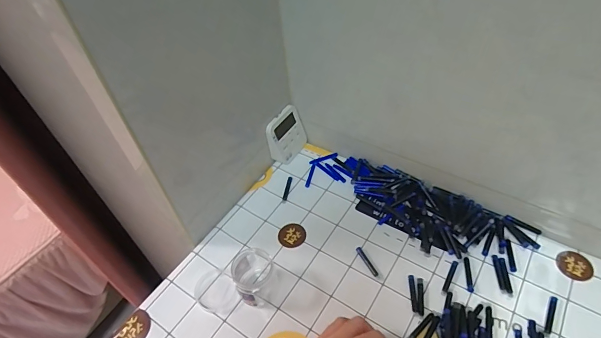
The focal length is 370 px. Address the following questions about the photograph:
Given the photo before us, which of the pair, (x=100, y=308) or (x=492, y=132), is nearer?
(x=492, y=132)

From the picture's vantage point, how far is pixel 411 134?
555mm

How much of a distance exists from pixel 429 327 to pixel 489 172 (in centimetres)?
22.2

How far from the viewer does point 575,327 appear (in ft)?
1.404

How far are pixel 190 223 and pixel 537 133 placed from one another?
45.0 cm

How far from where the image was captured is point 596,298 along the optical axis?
17.67 inches

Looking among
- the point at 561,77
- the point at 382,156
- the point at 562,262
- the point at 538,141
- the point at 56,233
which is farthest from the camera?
the point at 56,233

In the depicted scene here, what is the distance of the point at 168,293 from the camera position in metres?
0.489

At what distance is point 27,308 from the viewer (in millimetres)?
854

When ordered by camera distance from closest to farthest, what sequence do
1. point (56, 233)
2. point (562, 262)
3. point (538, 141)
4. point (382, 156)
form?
1. point (538, 141)
2. point (562, 262)
3. point (382, 156)
4. point (56, 233)

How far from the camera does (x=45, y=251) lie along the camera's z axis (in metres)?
0.856

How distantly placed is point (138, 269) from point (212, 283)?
591mm

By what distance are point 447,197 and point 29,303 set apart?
0.929 meters

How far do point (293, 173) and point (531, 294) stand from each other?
37.0 centimetres

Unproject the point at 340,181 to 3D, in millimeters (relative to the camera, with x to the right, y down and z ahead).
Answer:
(66, 20, 607)

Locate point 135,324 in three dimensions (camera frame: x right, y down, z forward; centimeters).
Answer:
(-20.6, 19.4, 46.7)

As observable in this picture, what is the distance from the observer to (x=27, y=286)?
0.838m

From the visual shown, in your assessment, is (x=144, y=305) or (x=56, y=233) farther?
(x=56, y=233)

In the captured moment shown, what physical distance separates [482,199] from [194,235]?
1.362ft

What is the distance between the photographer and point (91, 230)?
915mm

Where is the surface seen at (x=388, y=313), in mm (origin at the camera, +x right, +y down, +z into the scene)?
(107, 176, 454)

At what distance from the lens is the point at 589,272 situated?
1.540ft

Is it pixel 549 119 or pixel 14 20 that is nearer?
pixel 549 119
